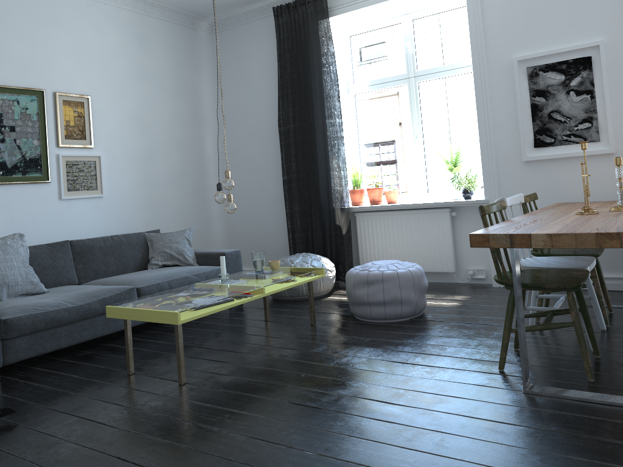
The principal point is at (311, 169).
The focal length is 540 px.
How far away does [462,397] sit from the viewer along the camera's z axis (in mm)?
2373

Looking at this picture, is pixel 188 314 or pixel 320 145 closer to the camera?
pixel 188 314

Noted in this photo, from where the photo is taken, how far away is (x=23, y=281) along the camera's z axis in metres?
3.71

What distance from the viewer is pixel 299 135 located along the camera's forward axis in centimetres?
569

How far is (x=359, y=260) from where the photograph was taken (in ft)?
18.0

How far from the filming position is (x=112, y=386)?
2884mm

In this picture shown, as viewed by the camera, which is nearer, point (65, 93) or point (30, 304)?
point (30, 304)

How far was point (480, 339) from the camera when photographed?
10.5 ft

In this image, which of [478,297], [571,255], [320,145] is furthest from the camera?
[320,145]

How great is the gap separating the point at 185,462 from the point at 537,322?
7.97ft

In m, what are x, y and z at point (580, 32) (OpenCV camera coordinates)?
(2.17, -1.10, 4.31)

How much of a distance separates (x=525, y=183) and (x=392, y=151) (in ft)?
5.18

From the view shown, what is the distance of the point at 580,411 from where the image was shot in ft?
7.03

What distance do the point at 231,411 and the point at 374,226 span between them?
125 inches

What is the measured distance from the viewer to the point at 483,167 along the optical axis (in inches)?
186

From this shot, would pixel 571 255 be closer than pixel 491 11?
Yes

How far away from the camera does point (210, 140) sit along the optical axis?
637 centimetres

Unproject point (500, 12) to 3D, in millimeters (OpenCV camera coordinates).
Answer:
(1642, -1368, 4658)

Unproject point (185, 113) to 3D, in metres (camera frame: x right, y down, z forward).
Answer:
(-1.43, -0.64, 6.08)

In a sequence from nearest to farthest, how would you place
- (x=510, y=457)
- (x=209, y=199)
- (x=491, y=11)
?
(x=510, y=457) → (x=491, y=11) → (x=209, y=199)

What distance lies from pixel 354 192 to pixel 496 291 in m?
1.78

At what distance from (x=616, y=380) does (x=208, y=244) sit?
15.0 ft

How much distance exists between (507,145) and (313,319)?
226 cm
